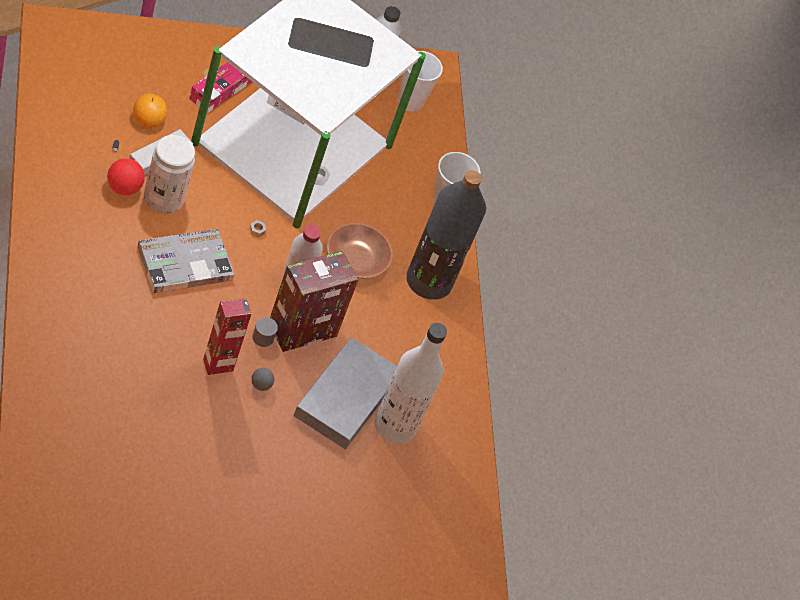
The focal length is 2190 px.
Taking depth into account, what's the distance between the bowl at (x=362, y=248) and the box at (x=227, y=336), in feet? About 1.4 ft apart.
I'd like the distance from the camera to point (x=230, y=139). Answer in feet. I'd say 13.3 ft.
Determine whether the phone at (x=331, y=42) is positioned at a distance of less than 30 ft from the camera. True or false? True.
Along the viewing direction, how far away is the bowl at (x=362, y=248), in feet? I'd say 13.1 ft.
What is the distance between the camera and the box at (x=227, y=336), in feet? Looks like 12.0 ft.
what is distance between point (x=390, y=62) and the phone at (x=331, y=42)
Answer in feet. Roughly 0.4 ft.
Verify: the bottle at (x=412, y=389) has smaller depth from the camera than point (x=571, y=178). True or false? True.
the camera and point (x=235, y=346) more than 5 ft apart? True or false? True.
